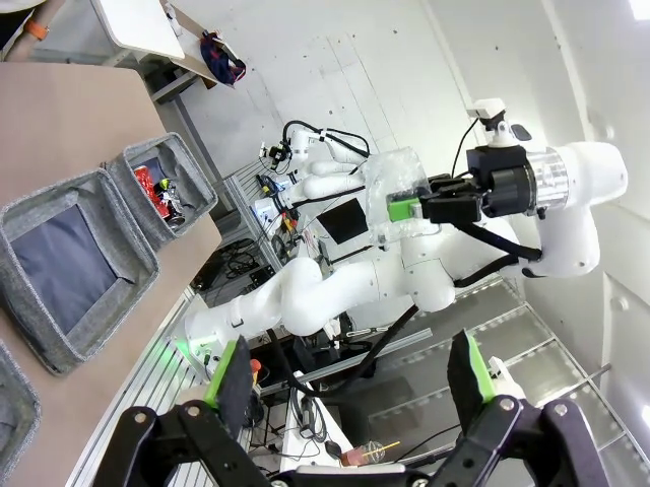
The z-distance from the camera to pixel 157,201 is 74cm.
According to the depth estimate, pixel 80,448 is 36cm from the camera.
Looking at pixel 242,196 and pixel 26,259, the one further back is pixel 242,196.
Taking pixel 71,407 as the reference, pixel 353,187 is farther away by 178cm.
